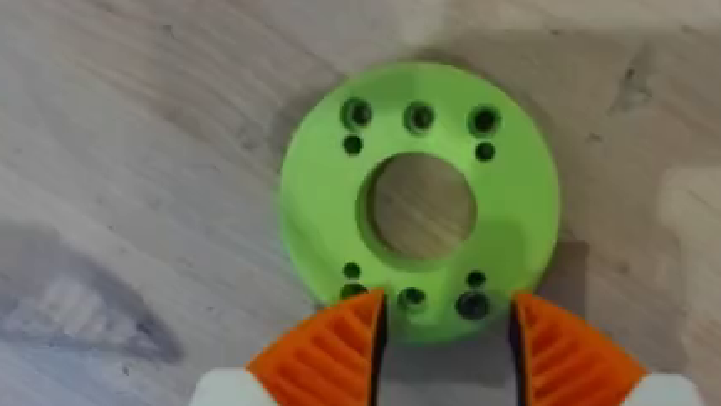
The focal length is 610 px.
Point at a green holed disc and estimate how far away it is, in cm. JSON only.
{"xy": [411, 108], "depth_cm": 18.7}
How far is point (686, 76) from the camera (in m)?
0.198
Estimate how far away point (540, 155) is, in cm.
18.9
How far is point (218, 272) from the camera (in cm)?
22.4
